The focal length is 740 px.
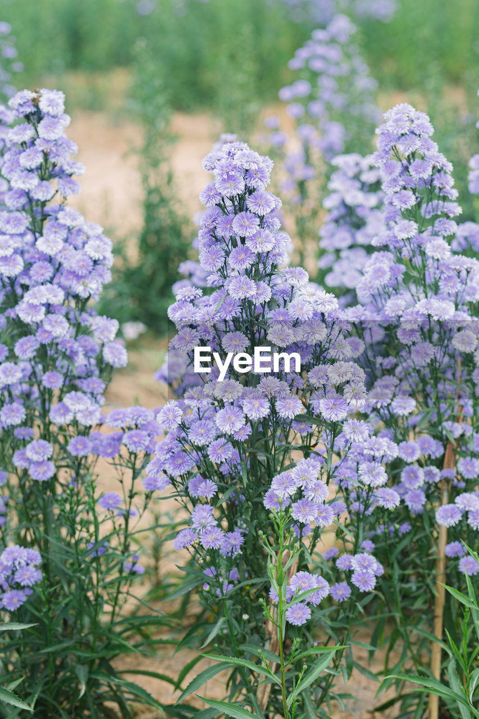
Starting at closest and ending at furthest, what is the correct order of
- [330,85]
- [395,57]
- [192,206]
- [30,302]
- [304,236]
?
[30,302] < [304,236] < [330,85] < [192,206] < [395,57]

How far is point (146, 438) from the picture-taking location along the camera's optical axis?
2.15m

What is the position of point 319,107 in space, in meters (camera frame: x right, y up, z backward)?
(0.59, 1.87, -5.48)

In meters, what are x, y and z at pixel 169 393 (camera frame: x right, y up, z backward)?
(-0.27, -0.13, -2.82)

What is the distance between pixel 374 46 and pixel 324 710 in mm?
12818

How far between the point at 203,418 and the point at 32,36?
11348 mm

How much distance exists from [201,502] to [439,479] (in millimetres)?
705

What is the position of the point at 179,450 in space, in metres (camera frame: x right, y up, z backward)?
(-0.15, -0.23, -1.86)

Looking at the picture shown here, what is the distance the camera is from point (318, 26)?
1317cm

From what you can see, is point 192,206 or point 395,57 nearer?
point 192,206

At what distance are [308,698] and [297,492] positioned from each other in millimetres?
524

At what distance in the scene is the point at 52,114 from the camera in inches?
87.4

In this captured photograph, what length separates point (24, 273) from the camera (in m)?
2.24

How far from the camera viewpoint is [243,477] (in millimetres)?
1687

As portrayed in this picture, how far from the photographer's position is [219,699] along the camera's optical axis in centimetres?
252

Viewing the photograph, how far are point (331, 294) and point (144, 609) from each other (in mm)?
1663

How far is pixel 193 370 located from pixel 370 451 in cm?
51

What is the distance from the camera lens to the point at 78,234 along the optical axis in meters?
2.28

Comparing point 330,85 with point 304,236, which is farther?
point 330,85

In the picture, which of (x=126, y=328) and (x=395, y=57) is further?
(x=395, y=57)

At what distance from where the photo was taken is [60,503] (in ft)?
6.56

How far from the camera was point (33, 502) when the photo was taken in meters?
2.38

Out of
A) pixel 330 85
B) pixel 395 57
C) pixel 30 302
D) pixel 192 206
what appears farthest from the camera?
pixel 395 57
